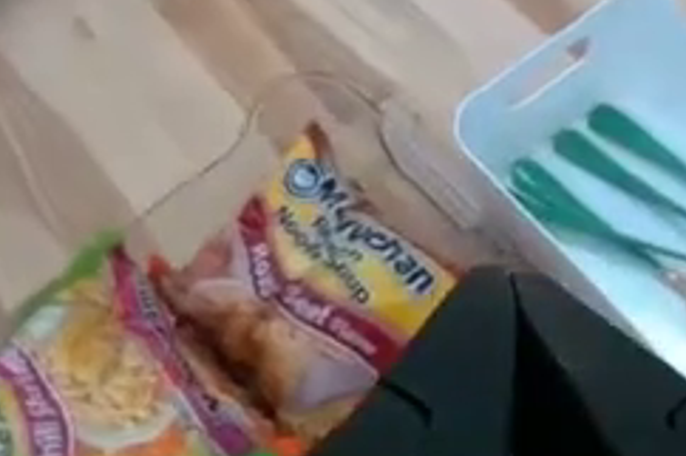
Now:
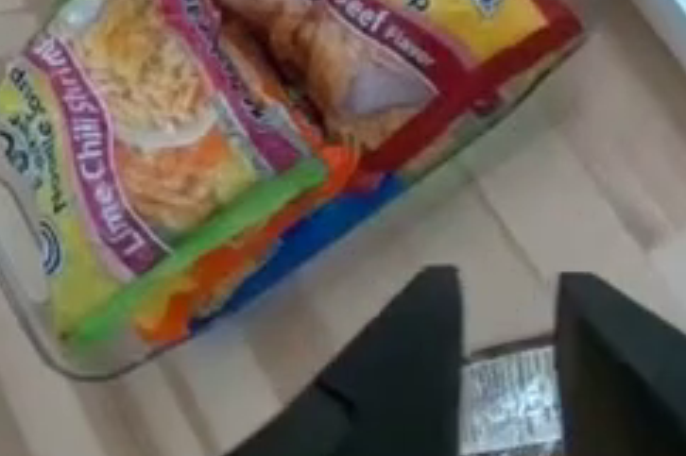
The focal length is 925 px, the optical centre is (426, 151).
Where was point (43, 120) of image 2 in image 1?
[3, 428]
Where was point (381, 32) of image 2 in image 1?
[327, 325]
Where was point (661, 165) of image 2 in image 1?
hidden
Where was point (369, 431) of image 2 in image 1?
on the gripper
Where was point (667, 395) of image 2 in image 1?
on the gripper
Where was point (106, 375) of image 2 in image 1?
out of view
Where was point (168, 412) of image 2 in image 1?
out of view
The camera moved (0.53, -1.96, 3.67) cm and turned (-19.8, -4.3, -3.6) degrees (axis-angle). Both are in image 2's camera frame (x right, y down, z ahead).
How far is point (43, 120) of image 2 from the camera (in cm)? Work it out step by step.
Match in image 1: (3, 428)
Lens distortion: small
With the camera's turn undone = (3, 428) rotated by (19.8, 4.3, 3.6) degrees = (92, 74)
Shift in x = 92 - 43 = 49 px
Pixels from centre = 92 - 426 = -334 px
Depth = (focal length * move right - pixels from centre * move ahead) / shift = (925 * 0.53 - (-334) * 3.67) / 49 = (490.25 - (-1225.78)) / 49 = 1716.03 / 49 = 35.0 cm
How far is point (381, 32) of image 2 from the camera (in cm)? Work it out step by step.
Match in image 1: (327, 325)
Lens distortion: small
With the camera's turn undone = (327, 325) rotated by (19.8, 4.3, 3.6) degrees = (397, -2)
Shift in y = -2 - 32 = -34 px
Pixels from centre = -2 - 151 = -153 px
Depth = (focal length * move down - pixels from centre * move ahead) / shift = (925 * (-1.96) - (-153) * 3.67) / (-34) = (-1813 - (-561.51)) / (-34) = -1251.49 / (-34) = 36.8 cm
